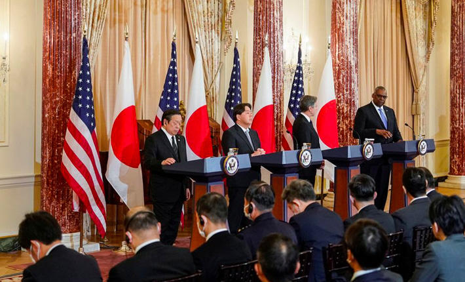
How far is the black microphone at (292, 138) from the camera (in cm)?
706.2
